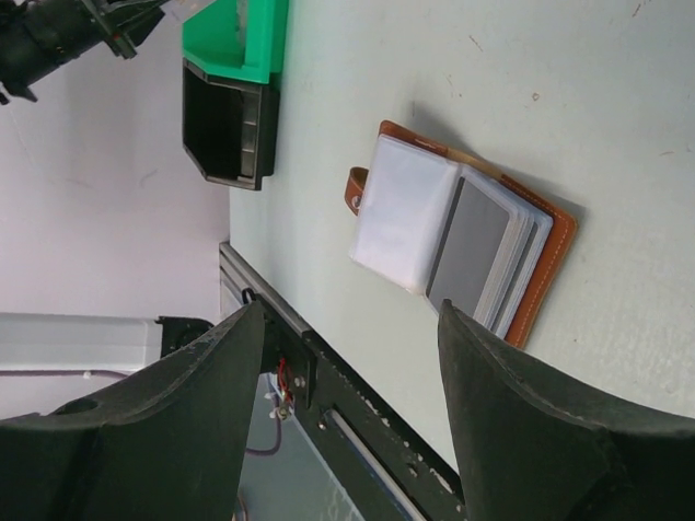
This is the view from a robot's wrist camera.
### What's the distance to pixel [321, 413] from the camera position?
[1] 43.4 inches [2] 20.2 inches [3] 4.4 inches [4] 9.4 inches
2

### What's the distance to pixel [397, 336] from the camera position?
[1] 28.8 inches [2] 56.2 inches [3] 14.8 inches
3

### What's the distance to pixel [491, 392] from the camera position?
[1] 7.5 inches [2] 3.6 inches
2

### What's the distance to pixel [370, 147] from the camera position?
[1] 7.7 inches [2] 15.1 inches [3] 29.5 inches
2

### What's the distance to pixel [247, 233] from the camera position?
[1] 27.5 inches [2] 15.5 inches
1

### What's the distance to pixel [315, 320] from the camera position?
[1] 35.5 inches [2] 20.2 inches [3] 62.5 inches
2

